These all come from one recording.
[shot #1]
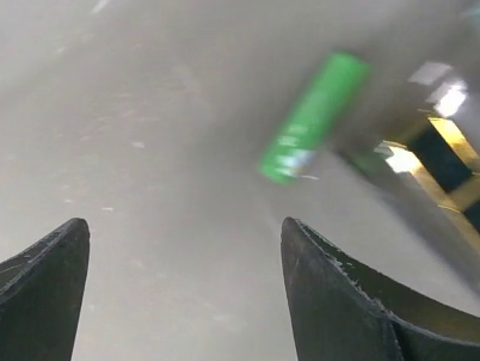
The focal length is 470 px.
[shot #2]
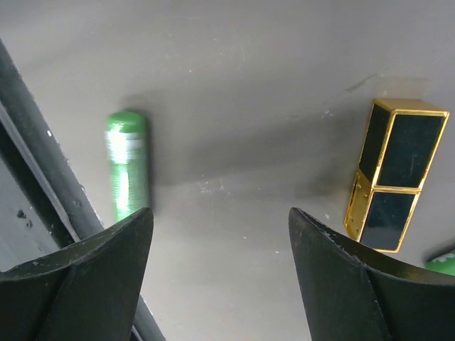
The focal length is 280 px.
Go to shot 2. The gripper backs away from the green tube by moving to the right.
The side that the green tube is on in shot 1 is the right.
